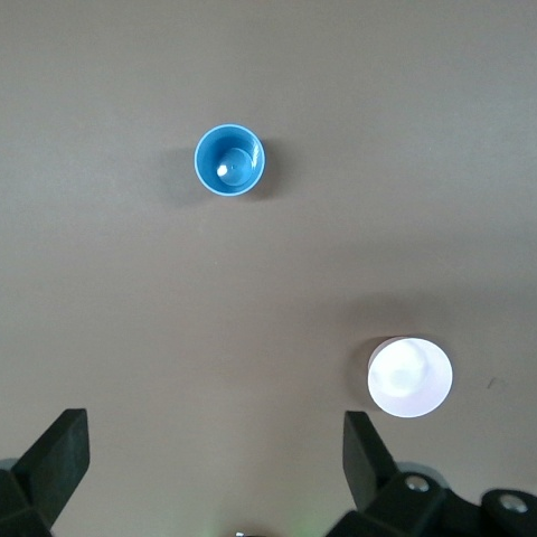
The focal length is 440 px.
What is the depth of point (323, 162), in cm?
60.6
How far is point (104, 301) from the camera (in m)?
0.647
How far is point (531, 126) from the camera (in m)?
0.590
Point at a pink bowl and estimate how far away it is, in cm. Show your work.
Location: (411, 377)
Opposite edges: (367, 377), (452, 377)
Size in pixels = 452 - 367 = 85 px
True size: about 12.1 cm
Distance = focal length * true size / size in pixels = 440 * 12.1 / 85 = 62.6 cm
